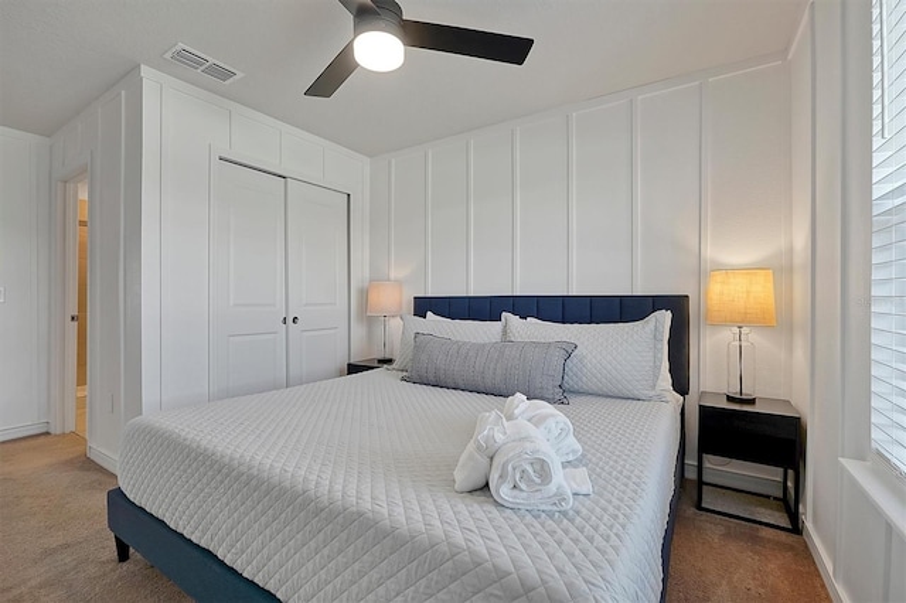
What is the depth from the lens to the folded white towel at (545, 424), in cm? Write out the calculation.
Opposite edges: (509, 397), (582, 454)
Actual span parallel to the image plane ≈ 28.1 cm
Span in pixels = √((582 - 509)² + (454 - 397)²) = 93 px
Focal length ≈ 420 px
Depth = focal length × actual span / span in pixels = 420 × 28.1 / 93 = 126.9 cm
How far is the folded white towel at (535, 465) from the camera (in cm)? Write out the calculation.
Opposite edges: (525, 421), (525, 510)
Actual span parallel to the image plane ≈ 21.4 cm
Span in pixels = 510 - 421 = 89 px
Depth = focal length × actual span / span in pixels = 420 × 21.4 / 89 = 101.0 cm
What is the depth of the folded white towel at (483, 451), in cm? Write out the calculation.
Opposite edges: (496, 410), (463, 493)
Actual span parallel to the image plane ≈ 23.1 cm
Span in pixels = √((496 - 463)² + (493 - 410)²) = 89 px
Depth = focal length × actual span / span in pixels = 420 × 23.1 / 89 = 109.0 cm
